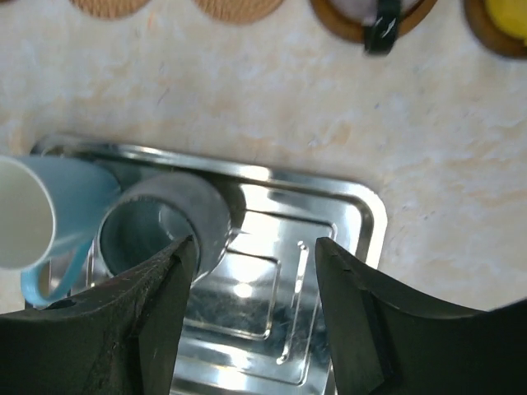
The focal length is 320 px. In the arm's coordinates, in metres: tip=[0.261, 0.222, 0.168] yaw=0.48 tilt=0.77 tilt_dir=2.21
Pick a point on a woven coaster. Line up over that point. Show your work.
Woven coaster: pixel (224, 12)
Going straight down, the gripper lands at: (281, 204)
Gap right in the picture ≈ -0.051 m
Gap up in the picture ≈ 0.166 m
Picture right, in the arm's axes = (cos(yaw), sin(yaw)) = (cos(0.48), sin(0.48)) = (0.887, 0.462)
Picture up, in the arm's axes = (-sin(yaw), cos(yaw)) = (-0.462, 0.887)
Move = gap right × picture right + gap up × picture up = -0.051 × (0.887, 0.462) + 0.166 × (-0.462, 0.887) = (-0.122, 0.124) m
New position = tip + move = (0.261, 0.222) + (-0.122, 0.124) = (0.139, 0.346) m
Distance to move = √((-0.122)² + 0.124²) = 0.174 m
Lined up before moving (within 0.02 m)? 0.174 ≥ 0.02, so no
